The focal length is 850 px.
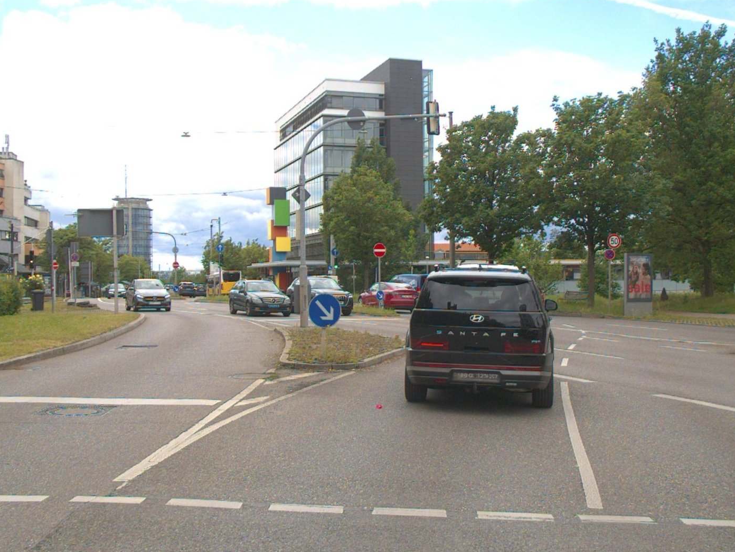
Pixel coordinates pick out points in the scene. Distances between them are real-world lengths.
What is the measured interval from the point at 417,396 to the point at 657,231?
37.4 metres

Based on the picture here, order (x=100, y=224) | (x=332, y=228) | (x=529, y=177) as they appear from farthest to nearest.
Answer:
(x=332, y=228) → (x=529, y=177) → (x=100, y=224)

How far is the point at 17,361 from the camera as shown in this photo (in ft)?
50.1

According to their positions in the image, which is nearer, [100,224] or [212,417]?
[212,417]

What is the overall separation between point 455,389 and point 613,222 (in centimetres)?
2992

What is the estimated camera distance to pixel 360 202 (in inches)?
2346

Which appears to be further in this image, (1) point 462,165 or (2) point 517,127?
(1) point 462,165

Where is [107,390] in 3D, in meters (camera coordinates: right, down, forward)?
(-3.80, 1.59, 12.49)

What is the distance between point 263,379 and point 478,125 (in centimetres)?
3497

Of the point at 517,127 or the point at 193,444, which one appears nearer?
the point at 193,444

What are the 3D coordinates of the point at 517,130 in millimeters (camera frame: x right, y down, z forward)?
(7765, -7182, 44031)

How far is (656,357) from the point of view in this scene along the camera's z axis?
1870 cm

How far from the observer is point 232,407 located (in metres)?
10.8

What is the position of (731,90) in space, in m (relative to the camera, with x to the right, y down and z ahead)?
(18.57, -9.00, 43.44)

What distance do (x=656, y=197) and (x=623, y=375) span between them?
23102 millimetres

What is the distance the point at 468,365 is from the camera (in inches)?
386

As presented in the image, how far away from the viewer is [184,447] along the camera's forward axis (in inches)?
324

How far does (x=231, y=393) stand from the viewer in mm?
12282

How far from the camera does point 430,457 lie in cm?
797

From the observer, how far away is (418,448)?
8370mm

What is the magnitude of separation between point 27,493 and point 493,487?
3552mm

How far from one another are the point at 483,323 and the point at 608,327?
21930 millimetres

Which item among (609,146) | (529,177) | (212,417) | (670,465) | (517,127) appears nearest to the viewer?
(670,465)
